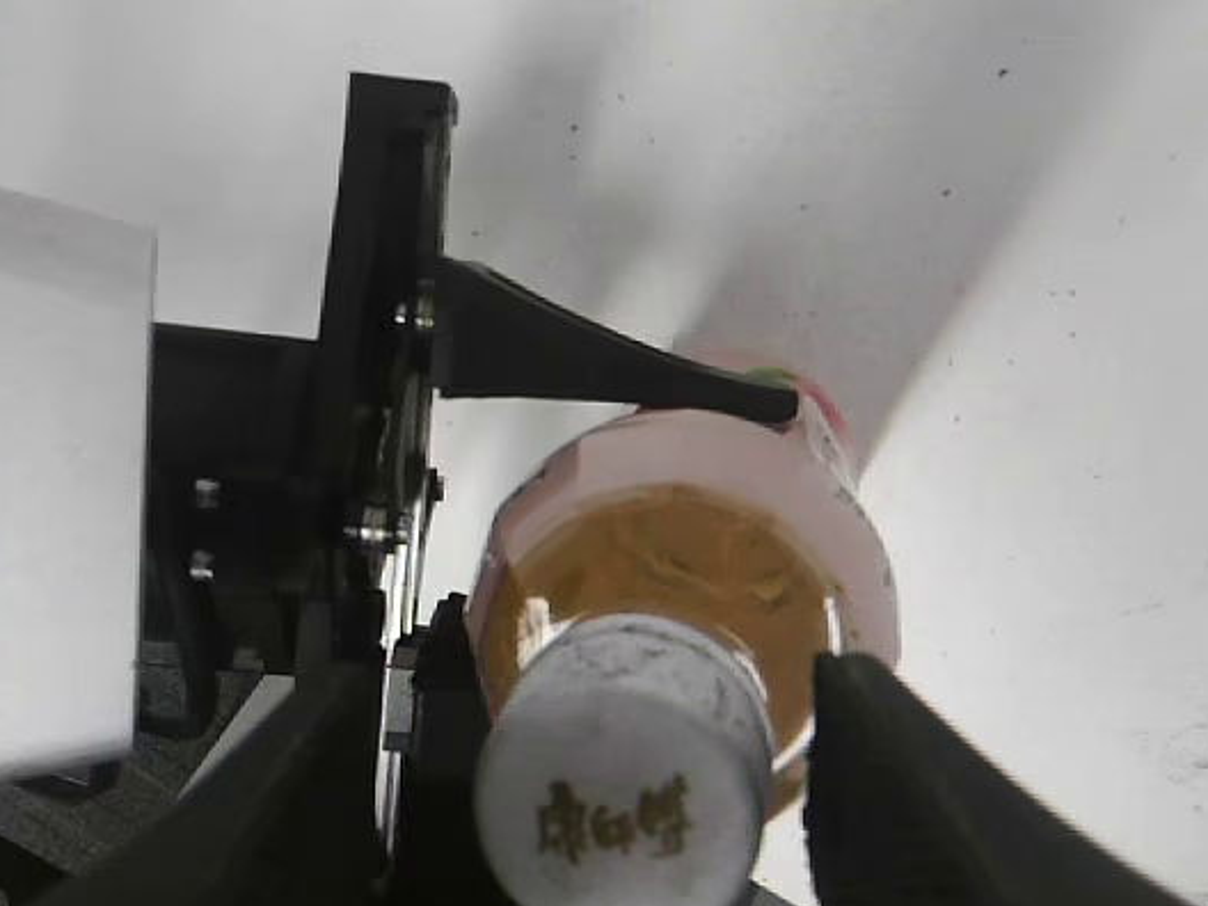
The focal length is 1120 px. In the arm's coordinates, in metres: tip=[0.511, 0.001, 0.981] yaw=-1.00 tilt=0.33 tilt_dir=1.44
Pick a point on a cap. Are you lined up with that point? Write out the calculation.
Cap: pixel (623, 790)
Where the gripper would land: (594, 742)
Error right in the picture ≈ 0.006 m
Error up in the picture ≈ 0.002 m
Picture right, in the arm's axes = (cos(yaw), sin(yaw)) = (cos(-1.00), sin(-1.00)) = (0.540, -0.841)
Picture up, in the arm's axes = (-sin(yaw), cos(yaw)) = (0.841, 0.540)
Move = error right × picture right + error up × picture up = 0.006 × (0.540, -0.841) + 0.002 × (0.841, 0.540) = (0.005, -0.004) m
Goal = tip + move = (0.511, 0.001) + (0.005, -0.004) = (0.516, -0.003) m
Distance to move = √(0.005² + (-0.004)²) = 0.006 m
Lined up (within 0.02 m)? 0.006 < 0.02, so yes
